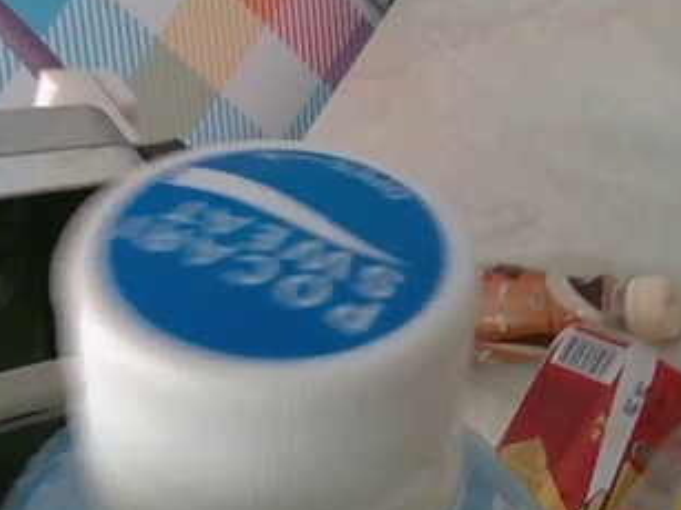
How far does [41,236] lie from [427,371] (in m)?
0.092

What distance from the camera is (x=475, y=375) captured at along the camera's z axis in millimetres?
544

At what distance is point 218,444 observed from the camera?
59 millimetres

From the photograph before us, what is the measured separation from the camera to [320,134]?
2.745ft

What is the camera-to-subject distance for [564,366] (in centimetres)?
42.5

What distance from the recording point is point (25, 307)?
14.4cm

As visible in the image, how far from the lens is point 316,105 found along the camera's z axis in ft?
3.059

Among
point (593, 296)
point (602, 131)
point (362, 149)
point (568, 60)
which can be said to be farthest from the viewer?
point (362, 149)

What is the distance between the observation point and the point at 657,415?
1.312ft

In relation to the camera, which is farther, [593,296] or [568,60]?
[568,60]

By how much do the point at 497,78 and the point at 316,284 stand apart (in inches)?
26.18

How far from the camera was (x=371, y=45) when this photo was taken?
868 millimetres

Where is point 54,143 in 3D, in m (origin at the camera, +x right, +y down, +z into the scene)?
(-0.047, -0.018, 0.137)

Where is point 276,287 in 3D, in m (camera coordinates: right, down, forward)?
(-0.005, 0.002, 0.063)

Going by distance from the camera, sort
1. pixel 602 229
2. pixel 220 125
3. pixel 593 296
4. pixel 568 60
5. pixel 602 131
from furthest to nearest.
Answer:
pixel 220 125 → pixel 568 60 → pixel 602 131 → pixel 602 229 → pixel 593 296

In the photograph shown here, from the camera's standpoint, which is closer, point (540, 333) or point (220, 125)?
point (540, 333)

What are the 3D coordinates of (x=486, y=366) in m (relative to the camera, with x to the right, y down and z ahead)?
(0.086, 0.066, 0.544)

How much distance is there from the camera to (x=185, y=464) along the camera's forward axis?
6.1cm

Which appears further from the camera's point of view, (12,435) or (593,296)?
(593,296)

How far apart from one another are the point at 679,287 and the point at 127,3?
1.783 feet

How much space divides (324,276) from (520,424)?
14.83 inches

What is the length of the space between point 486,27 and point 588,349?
1.336 ft

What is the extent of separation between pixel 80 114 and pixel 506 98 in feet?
1.855
